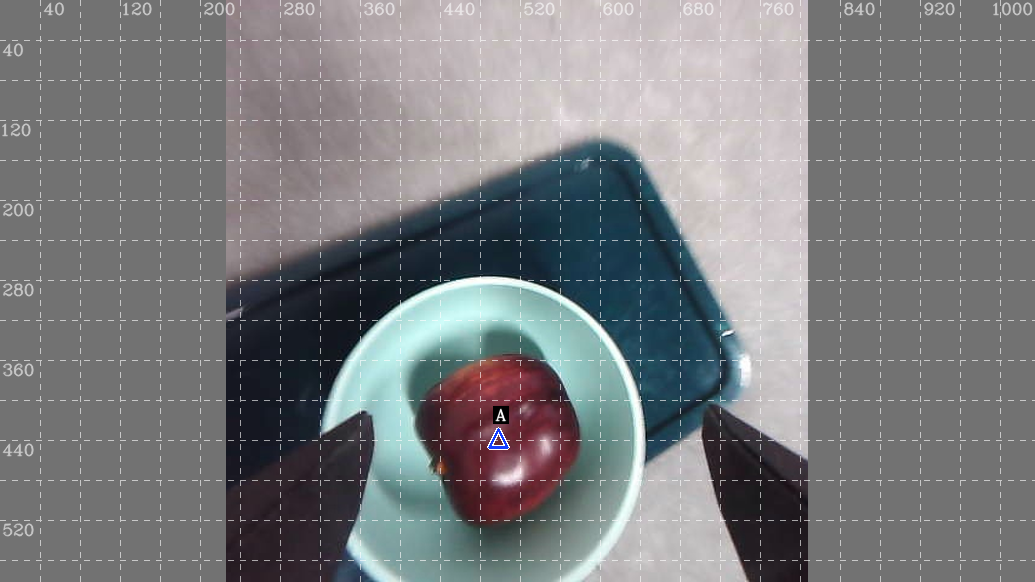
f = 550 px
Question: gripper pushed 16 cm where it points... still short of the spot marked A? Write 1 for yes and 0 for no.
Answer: 0

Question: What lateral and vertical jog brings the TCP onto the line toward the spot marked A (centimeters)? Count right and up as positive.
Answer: (-1.7, -5.5)

